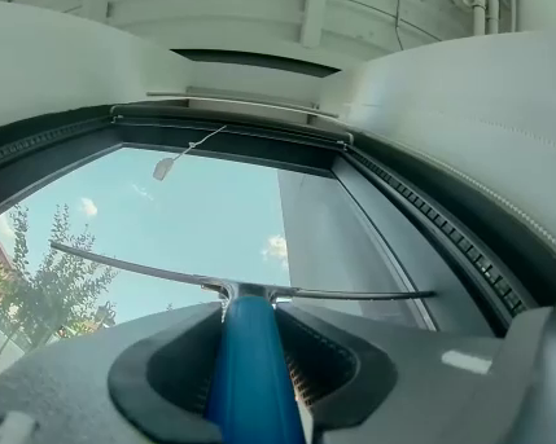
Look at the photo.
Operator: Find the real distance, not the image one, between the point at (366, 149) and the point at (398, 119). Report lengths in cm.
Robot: Approximately 10.2 cm.
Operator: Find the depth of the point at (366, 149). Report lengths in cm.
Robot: Around 44.8 cm.
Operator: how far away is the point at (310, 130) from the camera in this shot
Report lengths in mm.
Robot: 468 mm.
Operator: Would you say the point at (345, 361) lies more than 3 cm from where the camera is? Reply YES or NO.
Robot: YES
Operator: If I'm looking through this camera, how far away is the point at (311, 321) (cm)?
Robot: It's 7.7 cm away.
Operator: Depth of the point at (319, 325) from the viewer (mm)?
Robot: It's roughly 74 mm from the lens.
